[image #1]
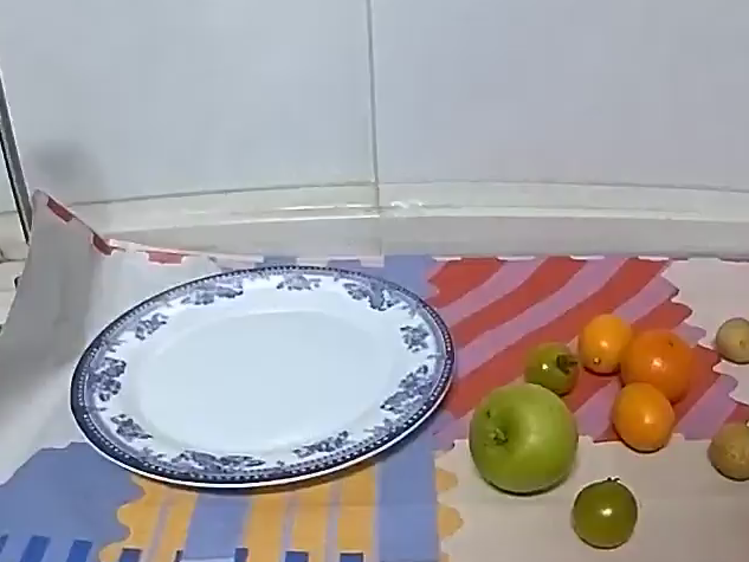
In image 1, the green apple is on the right.
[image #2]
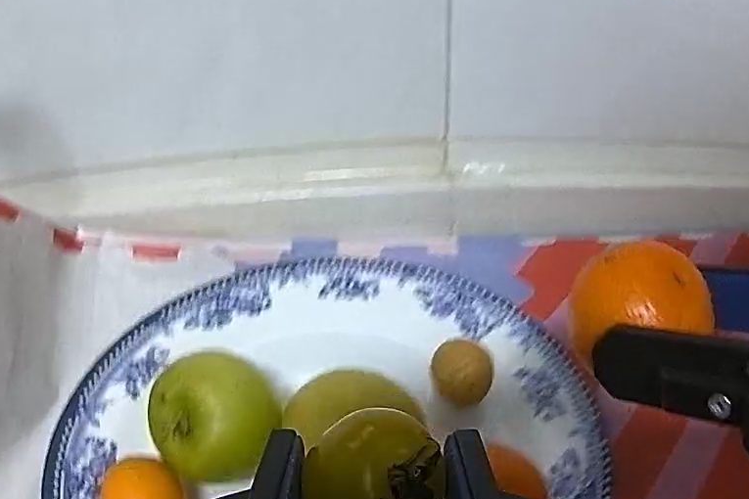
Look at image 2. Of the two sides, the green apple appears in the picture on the left.
